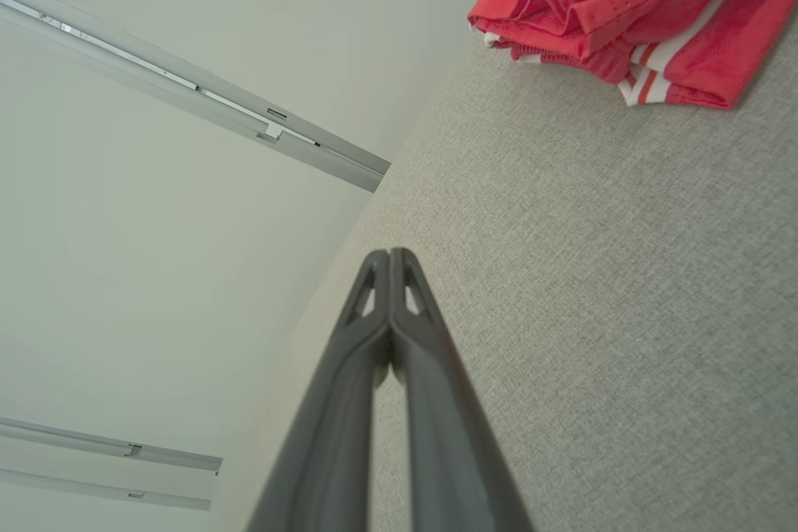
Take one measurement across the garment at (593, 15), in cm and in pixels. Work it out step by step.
Actual size: about 14.0 cm
Opposite edges: (468, 15), (791, 15)
Size in the image = 791 - 468 = 323 px
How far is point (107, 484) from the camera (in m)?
1.06
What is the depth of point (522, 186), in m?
0.25
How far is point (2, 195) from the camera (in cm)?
75.2
